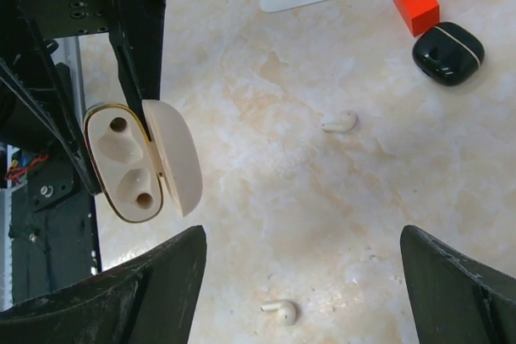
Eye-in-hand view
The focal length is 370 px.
* **the small white earbud seen at column 284, row 307 or the cream-white charging case farther away:** The small white earbud
